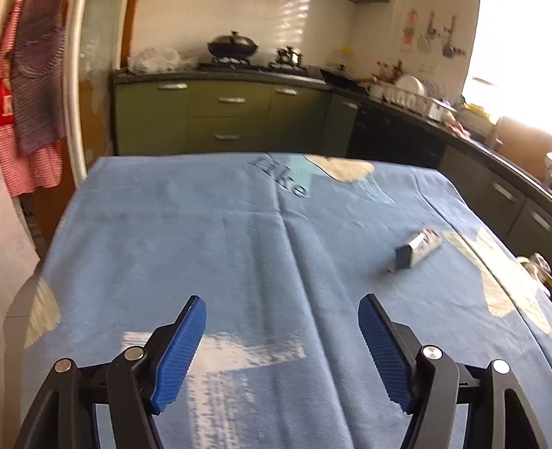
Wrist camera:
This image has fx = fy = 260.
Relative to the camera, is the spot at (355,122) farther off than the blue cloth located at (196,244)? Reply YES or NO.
YES

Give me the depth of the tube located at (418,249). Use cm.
22.5 centimeters

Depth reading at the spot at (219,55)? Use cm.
132.9 centimeters

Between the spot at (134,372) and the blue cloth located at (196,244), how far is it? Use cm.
16.8 centimeters

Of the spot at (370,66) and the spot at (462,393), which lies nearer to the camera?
The spot at (462,393)

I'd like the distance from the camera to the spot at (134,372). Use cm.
6.0 centimeters

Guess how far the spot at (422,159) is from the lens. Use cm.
98.0 centimeters

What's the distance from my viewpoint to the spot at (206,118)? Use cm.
131.4 centimeters

